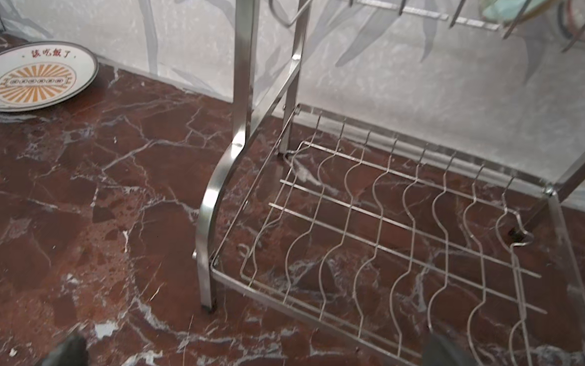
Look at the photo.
1. How far away does point (143, 257) sit from the point where this was shot in millimeters?
About 362 mm
2. Measure how far point (92, 261) and point (553, 312) are from each other. In millimeters, please.
About 504 mm
3. Say the depth of point (550, 143). In millimeters, please.
About 510 mm
4. Less than 300 mm between the lens and point (414, 44)? Return a boolean.
False
5. So how far away from us is point (92, 261) in this picture in millimeters?
About 348 mm
6. Where along the depth axis is point (440, 189), counting from the camera in millimeters?
About 504 mm
7. Is point (328, 201) less than 300 mm out from the lens? Return a boolean.
False
8. I'd like to know the distance between point (440, 189) and point (550, 143). In millimeters, please.
About 161 mm
